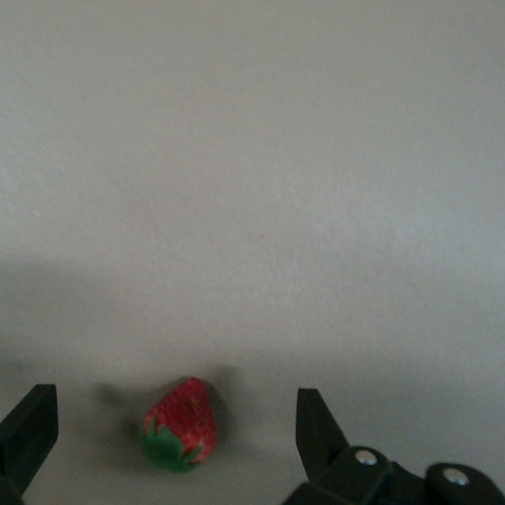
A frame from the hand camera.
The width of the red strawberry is 1.3 inches.
